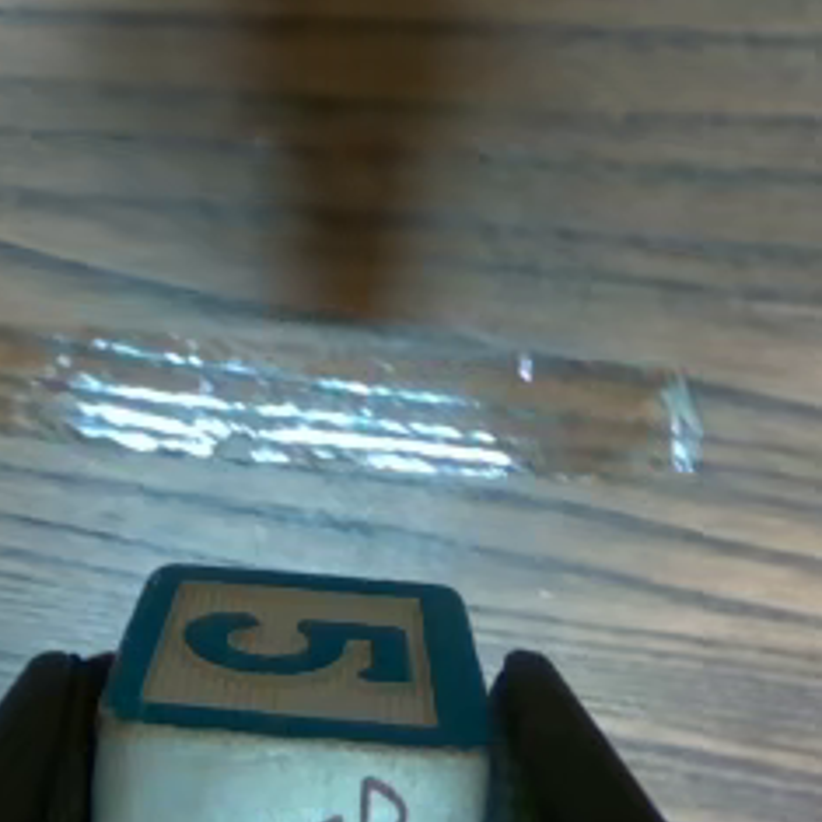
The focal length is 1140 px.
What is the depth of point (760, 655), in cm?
16.1
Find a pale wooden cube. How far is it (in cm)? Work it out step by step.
Position in the image: (292, 771)
Edges: (99, 757), (487, 757)
Size in the image = 487 - 99 = 388 px
Real size ~ 2.7 cm
Depth = focal length * real size / size in the image = 1140 * 2.7 / 388 = 7.9 cm
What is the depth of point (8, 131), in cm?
13.5
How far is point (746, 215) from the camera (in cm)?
13.2
